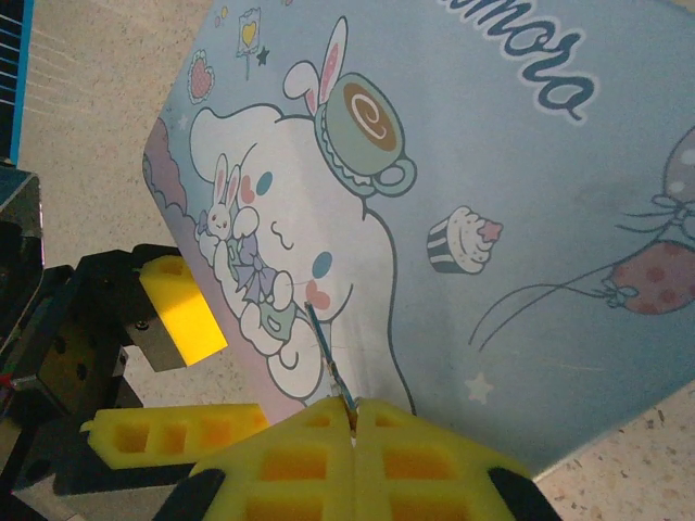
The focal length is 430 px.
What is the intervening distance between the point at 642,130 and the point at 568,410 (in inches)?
1.95

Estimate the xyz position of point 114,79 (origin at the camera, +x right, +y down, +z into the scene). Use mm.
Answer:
(-209, -165, 375)

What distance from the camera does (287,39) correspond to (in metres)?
0.126

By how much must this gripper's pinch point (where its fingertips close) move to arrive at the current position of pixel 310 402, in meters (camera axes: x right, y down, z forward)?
(-0.012, 0.002, 0.020)

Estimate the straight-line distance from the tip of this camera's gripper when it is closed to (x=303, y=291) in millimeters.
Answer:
39

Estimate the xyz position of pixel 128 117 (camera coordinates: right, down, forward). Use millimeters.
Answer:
(-184, -123, 353)

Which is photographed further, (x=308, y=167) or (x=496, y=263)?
(x=308, y=167)

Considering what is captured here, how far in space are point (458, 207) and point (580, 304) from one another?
0.030 meters

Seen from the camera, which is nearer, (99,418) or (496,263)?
(496,263)

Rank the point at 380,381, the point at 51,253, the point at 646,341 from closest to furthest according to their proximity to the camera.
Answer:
the point at 646,341 < the point at 380,381 < the point at 51,253

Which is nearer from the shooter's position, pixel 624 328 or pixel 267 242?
pixel 624 328

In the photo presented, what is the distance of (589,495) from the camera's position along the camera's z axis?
5.37 inches

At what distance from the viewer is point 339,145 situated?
4.37 inches

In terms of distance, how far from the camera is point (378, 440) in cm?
7.3

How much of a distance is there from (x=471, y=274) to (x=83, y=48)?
1.638 ft

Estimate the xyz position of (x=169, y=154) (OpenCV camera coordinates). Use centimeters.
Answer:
(-6.9, -4.3, 16.3)

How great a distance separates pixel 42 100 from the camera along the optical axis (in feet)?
1.610

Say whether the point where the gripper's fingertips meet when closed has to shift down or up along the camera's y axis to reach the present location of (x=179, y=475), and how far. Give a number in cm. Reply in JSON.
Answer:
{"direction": "down", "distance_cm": 2.2}

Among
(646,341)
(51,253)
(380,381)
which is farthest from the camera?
(51,253)

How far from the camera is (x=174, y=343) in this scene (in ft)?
0.651

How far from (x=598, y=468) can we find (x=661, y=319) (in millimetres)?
94

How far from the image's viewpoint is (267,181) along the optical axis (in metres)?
0.128

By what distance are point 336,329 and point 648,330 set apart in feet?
0.217

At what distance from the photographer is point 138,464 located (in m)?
0.115

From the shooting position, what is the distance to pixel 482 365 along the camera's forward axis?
0.278 ft

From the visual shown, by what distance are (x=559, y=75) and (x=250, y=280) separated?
95mm

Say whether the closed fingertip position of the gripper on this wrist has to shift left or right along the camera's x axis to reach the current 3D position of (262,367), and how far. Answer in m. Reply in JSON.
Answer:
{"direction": "left", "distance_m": 0.027}
